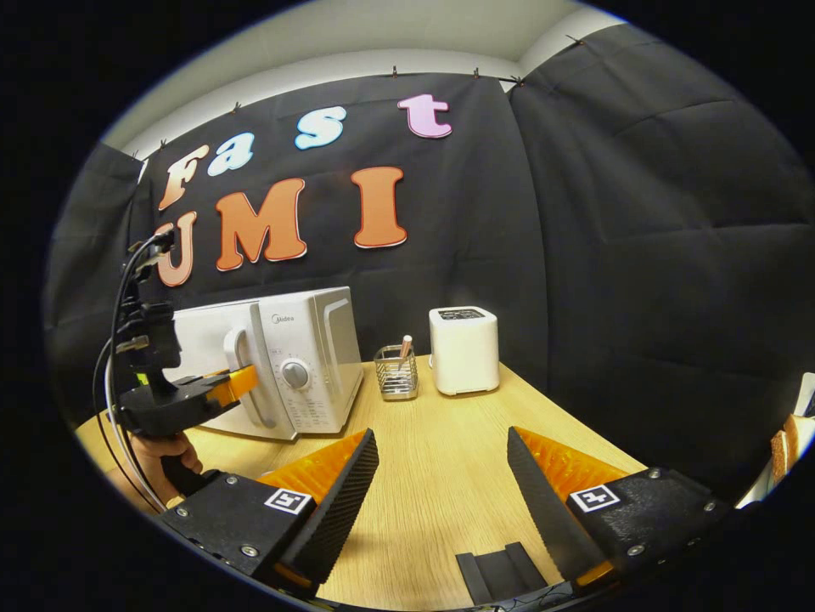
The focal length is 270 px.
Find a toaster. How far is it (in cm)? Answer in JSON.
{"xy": [463, 350], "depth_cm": 45.7}
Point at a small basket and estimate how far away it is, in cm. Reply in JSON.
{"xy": [396, 384], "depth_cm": 49.0}
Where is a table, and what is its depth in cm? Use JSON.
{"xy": [438, 494], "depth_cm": 23.1}
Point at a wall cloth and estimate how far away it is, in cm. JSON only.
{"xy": [659, 255], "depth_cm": 47.5}
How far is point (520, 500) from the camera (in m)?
0.204
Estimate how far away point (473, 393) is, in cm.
48.4
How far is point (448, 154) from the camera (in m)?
0.743
